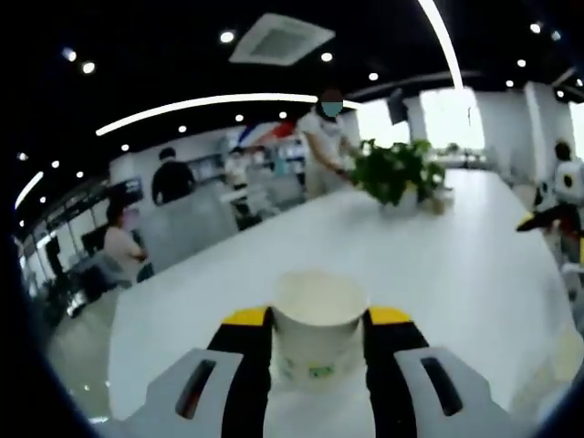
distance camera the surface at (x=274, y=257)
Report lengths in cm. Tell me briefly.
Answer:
About 59.3 cm.
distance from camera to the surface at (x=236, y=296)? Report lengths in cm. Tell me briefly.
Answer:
Maybe 43.0 cm.
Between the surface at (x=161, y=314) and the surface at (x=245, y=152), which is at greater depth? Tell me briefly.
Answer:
The surface at (x=245, y=152) is farther.
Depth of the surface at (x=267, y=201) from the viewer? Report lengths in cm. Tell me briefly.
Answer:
It's 250.8 cm away.
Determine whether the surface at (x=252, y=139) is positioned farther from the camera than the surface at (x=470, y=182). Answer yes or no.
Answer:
yes
